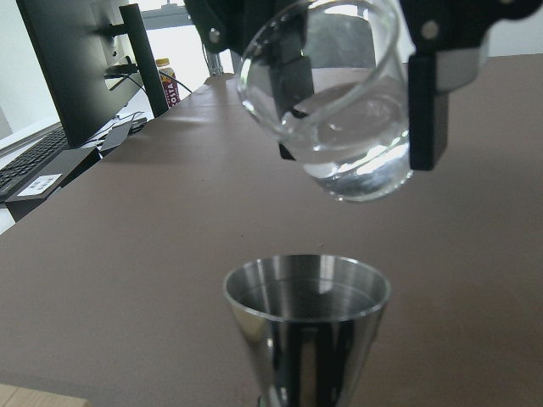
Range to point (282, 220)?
Maybe 474 millimeters.
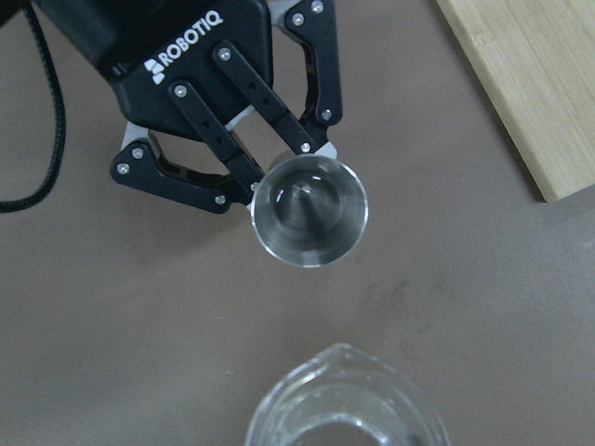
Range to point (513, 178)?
Maybe 352 millimeters.
